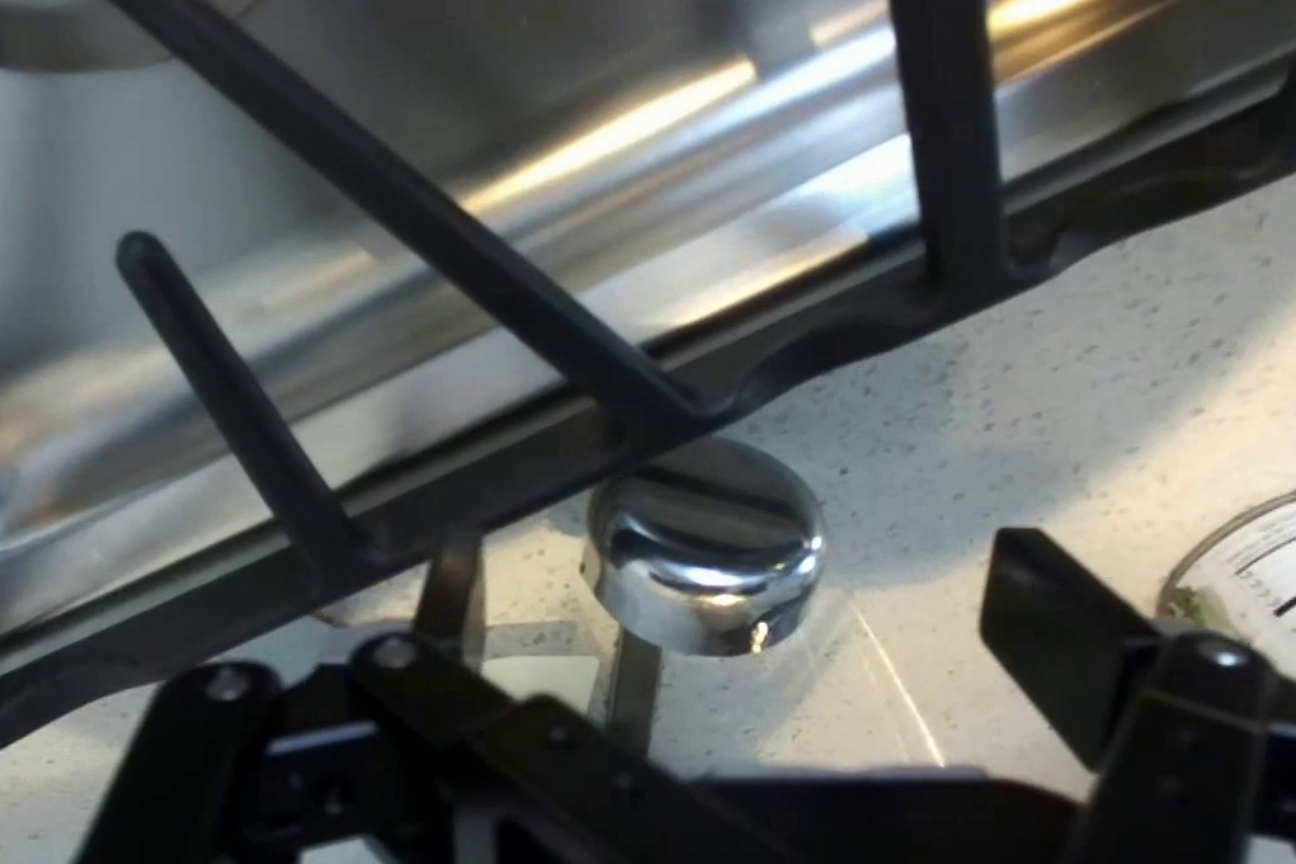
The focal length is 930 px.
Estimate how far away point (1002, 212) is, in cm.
16.3
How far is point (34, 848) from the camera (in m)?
0.29
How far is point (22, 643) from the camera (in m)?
0.21
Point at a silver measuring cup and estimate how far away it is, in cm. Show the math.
Pixel: (706, 547)
Opposite edges: (586, 536), (823, 556)
Size in pixels = √((823 − 586)² + (556 − 536)²) = 238 px
Physical size ≈ 5.3 cm
Depth = focal length × physical size / size in pixels = 930 × 5.3 / 238 = 20.7 cm
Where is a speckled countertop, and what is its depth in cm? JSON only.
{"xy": [1030, 419], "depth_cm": 25.8}
